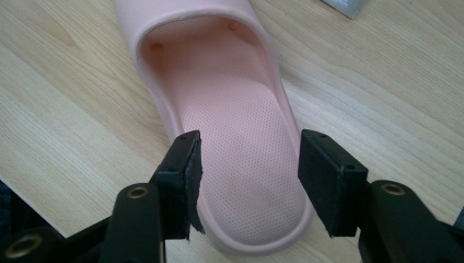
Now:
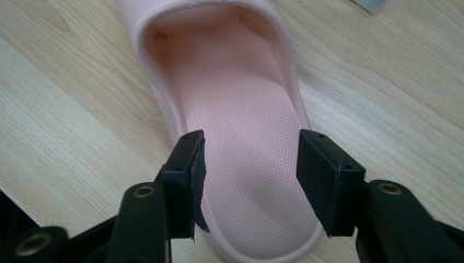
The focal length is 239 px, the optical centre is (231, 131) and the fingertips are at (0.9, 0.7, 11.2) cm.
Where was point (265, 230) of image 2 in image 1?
[259, 220]
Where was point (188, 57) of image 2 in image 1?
[182, 64]
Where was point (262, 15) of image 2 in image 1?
[244, 25]
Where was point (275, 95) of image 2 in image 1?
[262, 96]
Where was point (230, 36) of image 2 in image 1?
[220, 44]
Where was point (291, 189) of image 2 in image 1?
[282, 182]
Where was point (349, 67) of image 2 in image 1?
[332, 68]
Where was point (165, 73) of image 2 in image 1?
[162, 79]
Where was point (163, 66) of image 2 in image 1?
[160, 73]
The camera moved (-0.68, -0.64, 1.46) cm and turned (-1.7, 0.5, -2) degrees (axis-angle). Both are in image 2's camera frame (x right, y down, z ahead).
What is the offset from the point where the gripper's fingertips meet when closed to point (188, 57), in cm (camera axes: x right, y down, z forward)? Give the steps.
Match in image 1: (182, 64)
Lens distortion: small
With the camera's turn undone = (182, 64) rotated by (1.7, -0.5, 2) degrees = (182, 54)
Parallax in x = 182 - 188 = -6 px, too small to triangulate
Estimated depth ≈ 16.9 cm
Right of the camera = (x - centre x) * depth / focal length = (188 - 231) * 16.9 / 239 = -3.0 cm
Down from the camera = (y - centre y) * depth / focal length = (57 - 131) * 16.9 / 239 = -5.2 cm
Offset = (right, down, depth) - fingertips = (-3.0, -5.2, 16.9) - (0.9, 0.7, 11.2) = (-3.9, -5.9, 5.7) cm
Would closing now pinch that exact spot? no
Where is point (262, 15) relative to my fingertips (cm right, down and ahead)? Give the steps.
Match in image 1: (244, 25)
Lens distortion: small
With the camera's turn undone = (244, 25) rotated by (1.7, -0.5, 2) degrees = (246, 17)
Parallax in x = 246 - 262 = -16 px
Pixels from centre = 246 - 231 = 15 px
Depth = (focal length * move right - pixels from centre * move ahead) / parallax = (239 * (-0.68) - 15 * 1.46) / (-16) = (-162.52 - 21.9) / (-16) = -184.42 / (-16) = 11.5 cm
Right of the camera = (x - centre x) * depth / focal length = (262 - 231) * 11.5 / 239 = 1.5 cm
Down from the camera = (y - centre y) * depth / focal length = (15 - 131) * 11.5 / 239 = -5.6 cm
Offset = (right, down, depth) - fingertips = (1.5, -5.6, 11.5) - (0.9, 0.7, 11.2) = (0.6, -6.3, 0.3) cm
Would closing now pinch that exact spot? no
